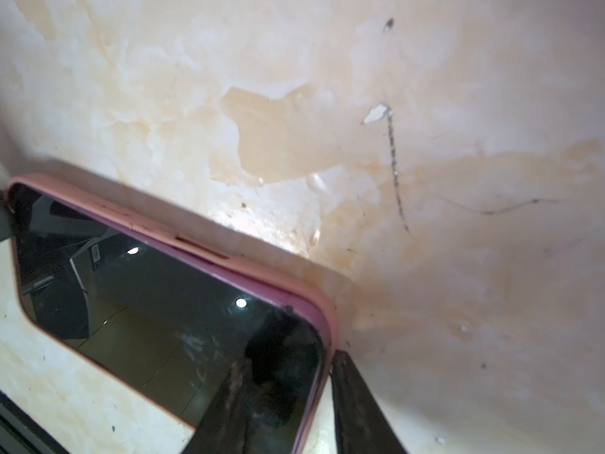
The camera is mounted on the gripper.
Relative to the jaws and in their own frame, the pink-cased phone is 0 in to the left, 1 in up and 0 in forward.
